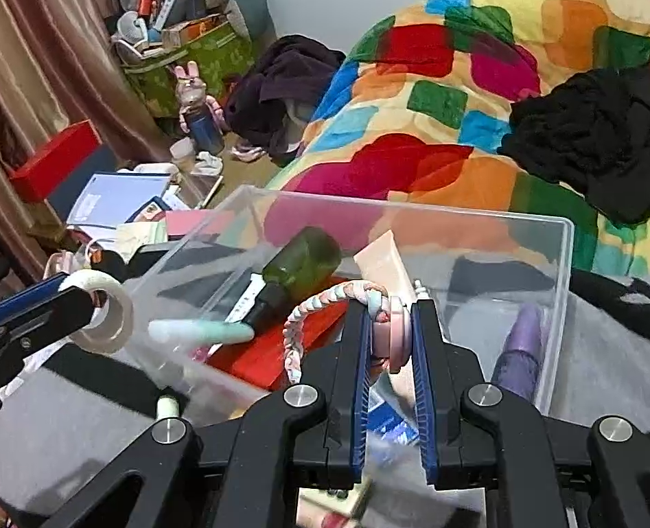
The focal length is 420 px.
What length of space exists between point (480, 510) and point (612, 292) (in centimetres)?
15.2

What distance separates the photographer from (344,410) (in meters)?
0.08

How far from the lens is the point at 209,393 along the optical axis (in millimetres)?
220

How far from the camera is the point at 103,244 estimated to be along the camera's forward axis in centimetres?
78.4

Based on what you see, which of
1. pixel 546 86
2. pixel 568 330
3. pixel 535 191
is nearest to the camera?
pixel 568 330

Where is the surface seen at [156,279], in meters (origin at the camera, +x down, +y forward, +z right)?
(0.012, 0.263, -0.111)

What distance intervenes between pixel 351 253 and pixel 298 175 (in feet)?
0.93

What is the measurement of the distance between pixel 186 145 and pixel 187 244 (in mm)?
890

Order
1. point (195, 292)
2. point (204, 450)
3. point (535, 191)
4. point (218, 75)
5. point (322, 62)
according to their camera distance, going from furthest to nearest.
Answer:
1. point (218, 75)
2. point (322, 62)
3. point (535, 191)
4. point (195, 292)
5. point (204, 450)

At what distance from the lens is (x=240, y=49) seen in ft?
5.13

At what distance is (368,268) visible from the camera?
0.27 m

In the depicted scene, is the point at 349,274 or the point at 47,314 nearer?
the point at 47,314

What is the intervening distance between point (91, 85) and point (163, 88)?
1.081 ft

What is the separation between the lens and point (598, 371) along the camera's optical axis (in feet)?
0.64

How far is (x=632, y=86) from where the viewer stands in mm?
493

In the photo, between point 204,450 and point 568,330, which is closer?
point 204,450

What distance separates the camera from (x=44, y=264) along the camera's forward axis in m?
1.50

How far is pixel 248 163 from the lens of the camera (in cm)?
101.9

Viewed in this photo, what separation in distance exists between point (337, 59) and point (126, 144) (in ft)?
3.74

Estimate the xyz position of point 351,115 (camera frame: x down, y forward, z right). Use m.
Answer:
(-0.240, 0.661, 0.039)

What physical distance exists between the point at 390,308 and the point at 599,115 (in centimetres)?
56.4

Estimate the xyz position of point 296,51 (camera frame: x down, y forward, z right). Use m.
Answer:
(-0.514, 0.949, -0.083)
